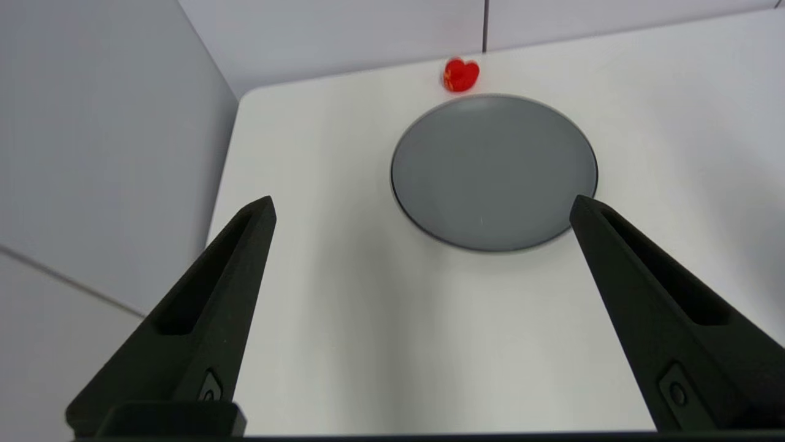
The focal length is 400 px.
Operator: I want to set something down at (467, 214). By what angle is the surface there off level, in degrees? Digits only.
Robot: 1
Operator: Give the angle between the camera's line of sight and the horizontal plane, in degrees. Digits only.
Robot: 57
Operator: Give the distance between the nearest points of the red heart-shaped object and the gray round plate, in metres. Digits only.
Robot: 0.033
